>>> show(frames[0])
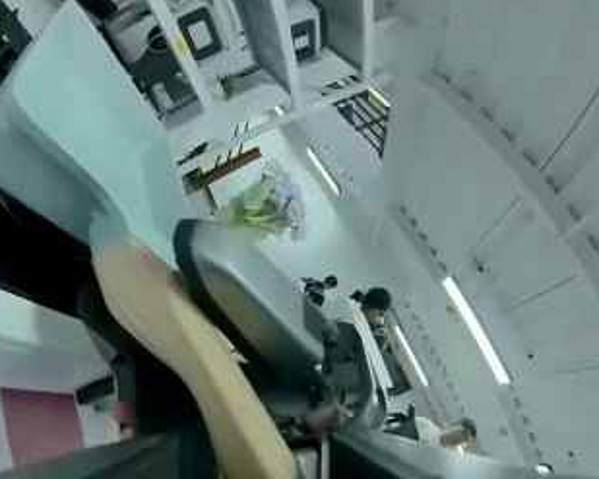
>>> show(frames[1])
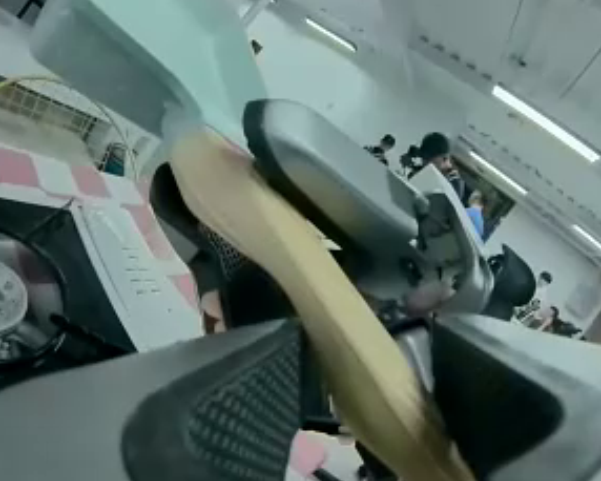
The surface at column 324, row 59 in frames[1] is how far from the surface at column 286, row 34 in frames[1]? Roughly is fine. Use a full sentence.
Going straight from the surface at column 286, row 34 in frames[1] to the surface at column 324, row 59 in frames[1] covers 0.8 m.
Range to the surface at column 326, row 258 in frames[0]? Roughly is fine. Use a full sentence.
The camera's distance to the surface at column 326, row 258 in frames[0] comes out to 4.8 m.
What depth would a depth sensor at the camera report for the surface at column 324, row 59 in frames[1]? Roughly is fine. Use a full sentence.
The camera is separated from the surface at column 324, row 59 in frames[1] by 4.3 m.
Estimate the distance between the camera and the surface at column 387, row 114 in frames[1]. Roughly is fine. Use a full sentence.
The z-distance from the camera to the surface at column 387, row 114 in frames[1] is 4.1 m.
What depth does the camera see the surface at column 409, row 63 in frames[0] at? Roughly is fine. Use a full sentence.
The surface at column 409, row 63 in frames[0] appears at a camera distance of 2.2 m.
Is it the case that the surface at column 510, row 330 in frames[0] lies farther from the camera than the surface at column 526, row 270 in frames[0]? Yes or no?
yes
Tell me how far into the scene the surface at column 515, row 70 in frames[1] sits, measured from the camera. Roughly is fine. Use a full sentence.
Looking through the camera, the surface at column 515, row 70 in frames[1] is about 2.4 m away.
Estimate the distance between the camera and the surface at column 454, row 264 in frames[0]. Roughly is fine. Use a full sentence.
From the lens, the surface at column 454, row 264 in frames[0] is about 3.4 m away.
